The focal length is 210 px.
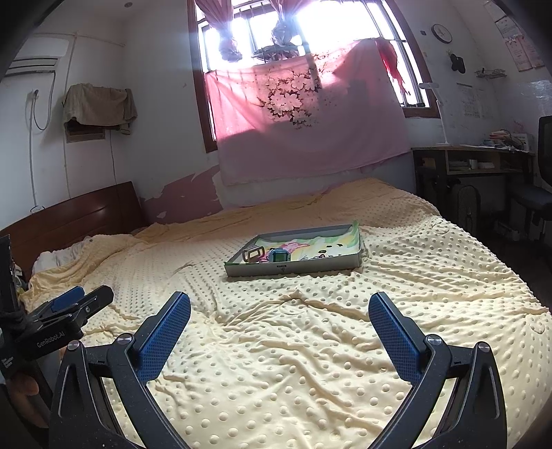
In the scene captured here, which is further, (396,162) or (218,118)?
(218,118)

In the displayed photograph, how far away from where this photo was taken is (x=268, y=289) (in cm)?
44.5

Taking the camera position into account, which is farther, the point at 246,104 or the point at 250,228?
the point at 246,104

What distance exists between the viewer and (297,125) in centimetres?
127.9

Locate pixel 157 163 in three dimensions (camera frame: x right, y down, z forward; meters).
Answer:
(-1.062, -0.608, 1.580)

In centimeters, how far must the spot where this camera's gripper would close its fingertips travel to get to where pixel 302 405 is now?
16.6

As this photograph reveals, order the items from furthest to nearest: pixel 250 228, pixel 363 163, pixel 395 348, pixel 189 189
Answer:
pixel 189 189, pixel 363 163, pixel 250 228, pixel 395 348

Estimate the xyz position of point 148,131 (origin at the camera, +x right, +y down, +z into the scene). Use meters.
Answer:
(-1.166, -0.916, 1.485)

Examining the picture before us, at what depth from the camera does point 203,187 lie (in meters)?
1.577

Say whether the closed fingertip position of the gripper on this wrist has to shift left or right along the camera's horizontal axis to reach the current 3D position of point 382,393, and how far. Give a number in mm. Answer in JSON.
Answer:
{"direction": "right", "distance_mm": 116}

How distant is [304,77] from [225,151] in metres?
0.780

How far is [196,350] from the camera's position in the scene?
10.95 inches

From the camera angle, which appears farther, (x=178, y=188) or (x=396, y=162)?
(x=178, y=188)

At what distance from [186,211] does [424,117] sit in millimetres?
2011

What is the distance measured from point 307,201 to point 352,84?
87.8 cm

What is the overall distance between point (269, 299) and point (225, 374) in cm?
20.0

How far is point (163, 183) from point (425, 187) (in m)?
2.044

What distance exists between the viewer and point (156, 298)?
0.458 meters

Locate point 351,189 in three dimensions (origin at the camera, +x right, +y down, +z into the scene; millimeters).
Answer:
(409, -243, 1107)

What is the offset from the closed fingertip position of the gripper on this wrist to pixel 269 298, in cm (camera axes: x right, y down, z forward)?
(-1.8, 9.4, 28.1)

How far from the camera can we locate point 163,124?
1.445 m

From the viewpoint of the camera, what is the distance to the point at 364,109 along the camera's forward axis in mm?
1130

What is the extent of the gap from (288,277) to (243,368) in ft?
0.850

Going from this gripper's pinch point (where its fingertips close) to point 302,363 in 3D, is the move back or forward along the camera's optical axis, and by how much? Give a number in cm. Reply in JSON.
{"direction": "forward", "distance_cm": 10.8}

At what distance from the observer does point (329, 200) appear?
3.793 feet

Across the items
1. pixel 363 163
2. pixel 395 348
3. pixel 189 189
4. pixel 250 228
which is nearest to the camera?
pixel 395 348

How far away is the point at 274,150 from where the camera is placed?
1.357 m
